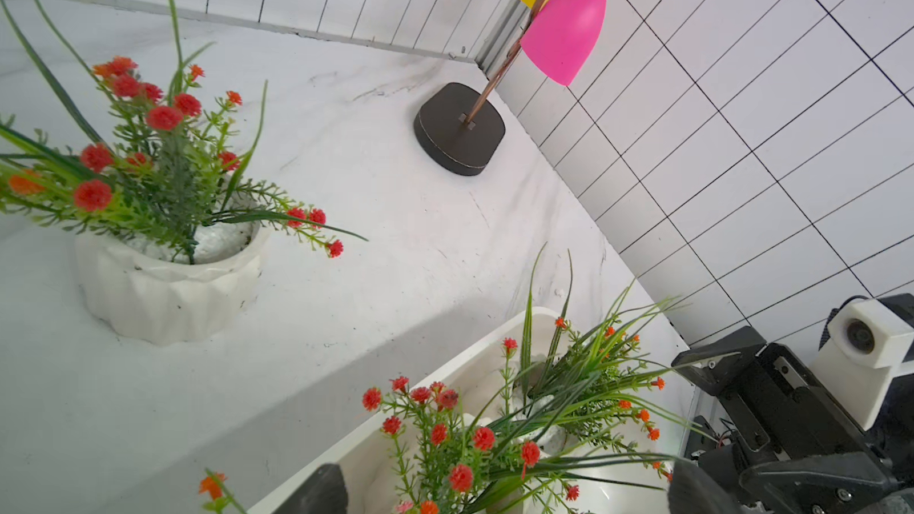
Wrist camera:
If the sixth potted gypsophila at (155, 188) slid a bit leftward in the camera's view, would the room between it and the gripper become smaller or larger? Larger
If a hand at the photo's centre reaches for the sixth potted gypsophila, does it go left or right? Left
